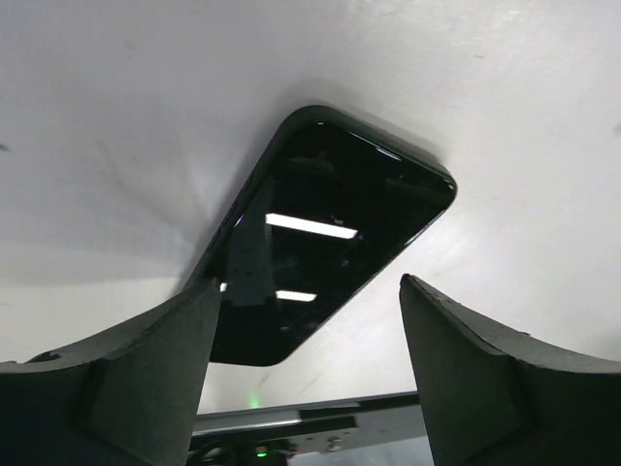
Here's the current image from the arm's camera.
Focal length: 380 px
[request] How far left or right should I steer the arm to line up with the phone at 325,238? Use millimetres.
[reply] 6 millimeters right
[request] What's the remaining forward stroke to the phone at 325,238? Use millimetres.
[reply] about 8 millimeters
